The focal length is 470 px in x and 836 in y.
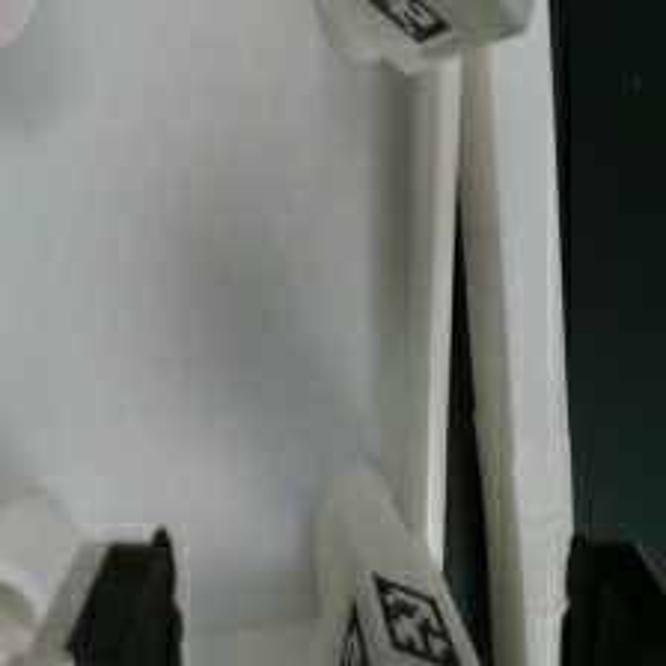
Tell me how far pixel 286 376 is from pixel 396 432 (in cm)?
4.4

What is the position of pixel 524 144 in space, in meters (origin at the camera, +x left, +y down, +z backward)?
(-0.059, -0.032, -0.148)

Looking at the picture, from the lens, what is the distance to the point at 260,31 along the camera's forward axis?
15.4cm

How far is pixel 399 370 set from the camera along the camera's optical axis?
0.584ft

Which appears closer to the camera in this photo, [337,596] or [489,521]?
[337,596]

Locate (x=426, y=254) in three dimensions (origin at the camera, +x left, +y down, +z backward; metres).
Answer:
(-0.029, -0.014, -0.153)

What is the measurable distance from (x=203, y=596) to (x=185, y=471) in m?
0.029

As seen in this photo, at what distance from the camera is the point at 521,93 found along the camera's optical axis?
145 millimetres

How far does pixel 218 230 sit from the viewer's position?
0.526ft

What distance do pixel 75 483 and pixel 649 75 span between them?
0.231 metres

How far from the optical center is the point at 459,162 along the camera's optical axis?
0.553ft

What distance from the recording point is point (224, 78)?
154 mm

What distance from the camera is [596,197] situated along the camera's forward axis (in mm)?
187

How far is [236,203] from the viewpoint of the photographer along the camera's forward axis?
16.0 cm

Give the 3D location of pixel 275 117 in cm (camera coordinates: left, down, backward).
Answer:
(2.1, -4.0, -15.9)

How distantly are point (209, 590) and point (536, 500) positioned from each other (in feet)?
0.394

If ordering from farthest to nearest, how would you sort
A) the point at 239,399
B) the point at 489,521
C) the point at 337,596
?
the point at 489,521 → the point at 239,399 → the point at 337,596

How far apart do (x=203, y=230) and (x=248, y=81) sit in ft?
0.104

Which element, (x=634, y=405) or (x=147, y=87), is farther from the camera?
(x=634, y=405)

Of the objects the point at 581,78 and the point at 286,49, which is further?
the point at 581,78

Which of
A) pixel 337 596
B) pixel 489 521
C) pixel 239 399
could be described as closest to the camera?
pixel 337 596

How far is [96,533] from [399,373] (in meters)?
0.114

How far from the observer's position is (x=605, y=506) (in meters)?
0.207
